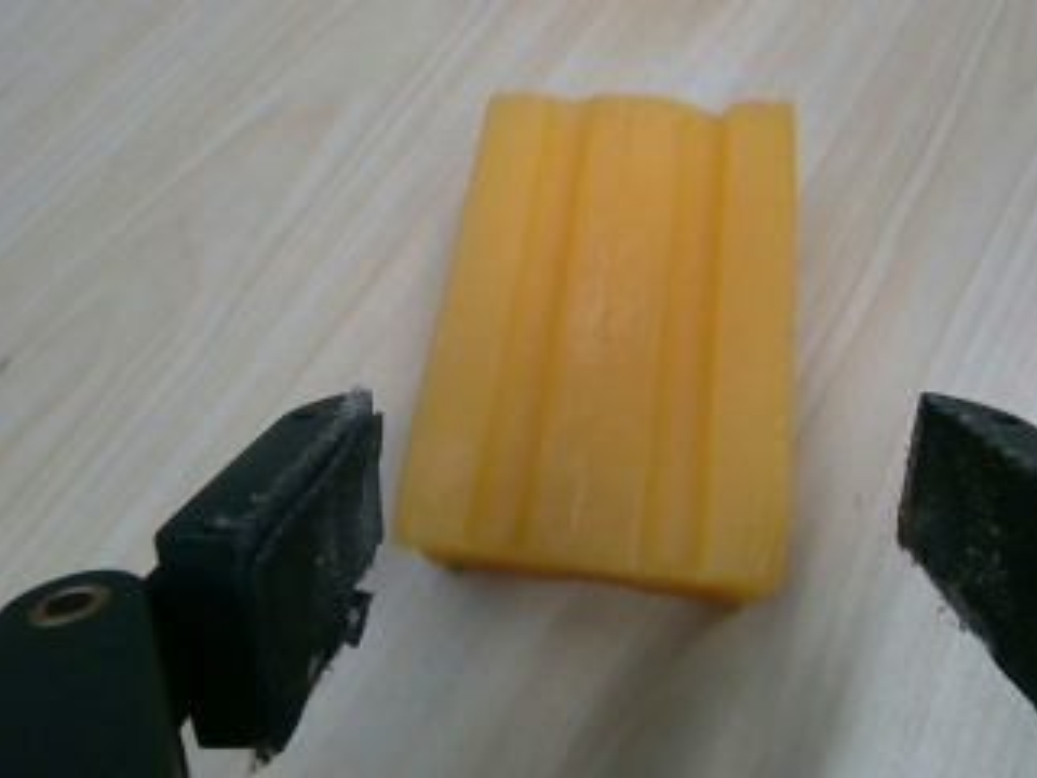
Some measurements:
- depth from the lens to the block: 0.138 m
